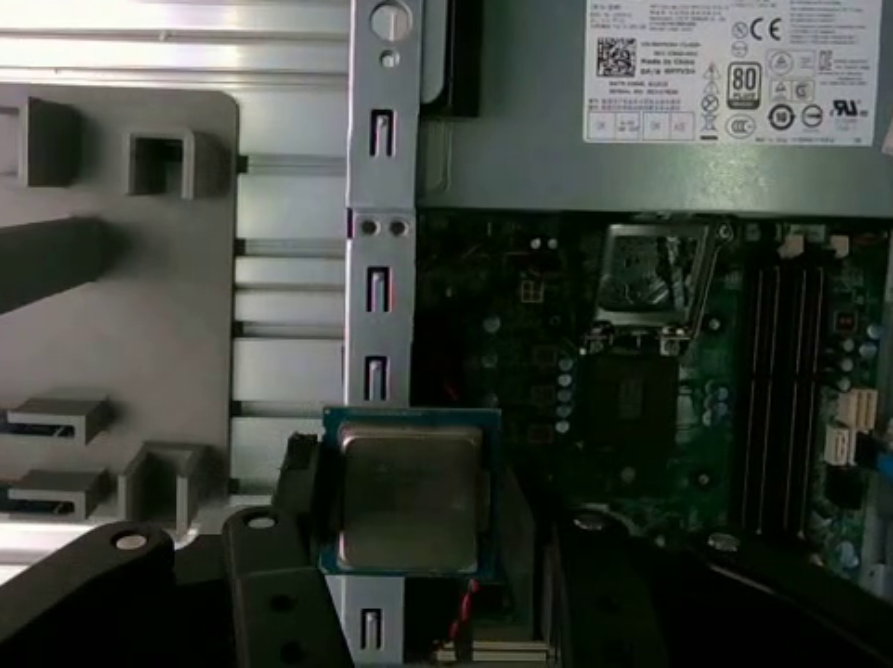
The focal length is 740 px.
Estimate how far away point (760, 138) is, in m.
0.19
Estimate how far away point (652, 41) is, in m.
0.19
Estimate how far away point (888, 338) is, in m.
0.35
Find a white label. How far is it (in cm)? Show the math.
Position in the image: (695, 60)
Edges: (585, 59), (876, 64)
Size in pixels = √((876 - 585)² + (64 - 59)²) = 291 px
Physical size ≈ 7.7 cm
Distance = focal length × physical size / size in pixels = 740 × 7.7 / 291 = 19.6 cm
